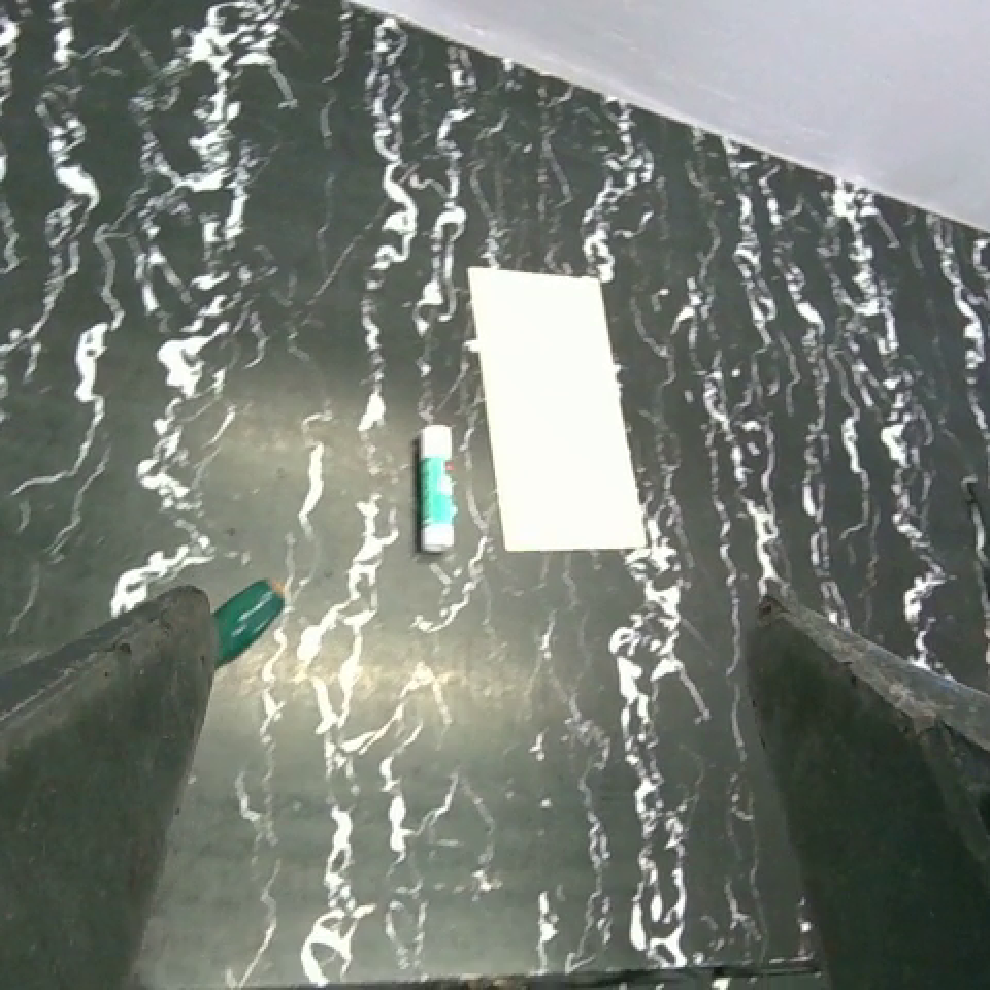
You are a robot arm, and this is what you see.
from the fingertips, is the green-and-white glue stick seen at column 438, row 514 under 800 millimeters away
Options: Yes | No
Yes
